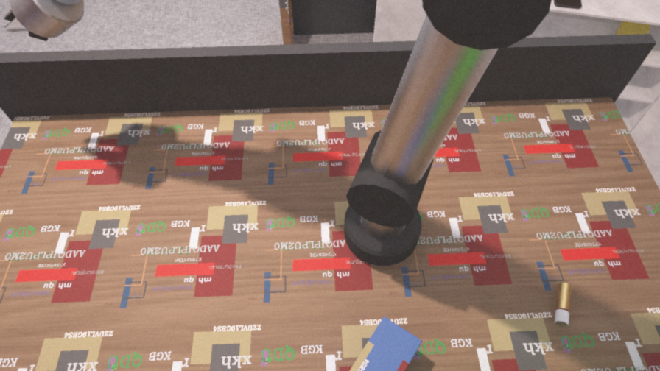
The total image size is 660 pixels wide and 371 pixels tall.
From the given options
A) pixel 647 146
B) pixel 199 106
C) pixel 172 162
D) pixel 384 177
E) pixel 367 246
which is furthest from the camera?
pixel 647 146

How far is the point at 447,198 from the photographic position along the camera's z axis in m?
0.645

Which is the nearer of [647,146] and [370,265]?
[370,265]

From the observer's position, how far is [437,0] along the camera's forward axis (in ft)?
0.930

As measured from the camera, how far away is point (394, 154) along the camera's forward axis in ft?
1.426

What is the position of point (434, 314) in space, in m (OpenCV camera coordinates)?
(0.123, 0.152, 0.554)

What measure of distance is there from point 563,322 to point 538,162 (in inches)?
9.47

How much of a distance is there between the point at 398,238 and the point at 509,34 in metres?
0.328

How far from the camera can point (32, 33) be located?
0.511m

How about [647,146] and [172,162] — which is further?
[647,146]

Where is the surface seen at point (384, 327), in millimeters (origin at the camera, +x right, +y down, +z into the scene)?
(59, 154, 511)

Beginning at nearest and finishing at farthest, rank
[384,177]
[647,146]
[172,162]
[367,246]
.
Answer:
[384,177] < [367,246] < [172,162] < [647,146]

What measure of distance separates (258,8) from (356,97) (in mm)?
1814

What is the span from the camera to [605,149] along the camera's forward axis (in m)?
0.693

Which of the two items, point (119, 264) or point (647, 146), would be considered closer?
point (119, 264)

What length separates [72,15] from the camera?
509mm

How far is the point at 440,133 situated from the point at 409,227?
0.665ft

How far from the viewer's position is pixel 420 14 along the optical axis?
134.7 centimetres

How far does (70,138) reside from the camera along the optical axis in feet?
2.317

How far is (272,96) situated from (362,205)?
29.5cm

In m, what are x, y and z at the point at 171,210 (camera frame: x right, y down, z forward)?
(-0.214, 0.034, 0.635)

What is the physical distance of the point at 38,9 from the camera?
1.585 ft

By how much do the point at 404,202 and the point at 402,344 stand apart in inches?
6.13
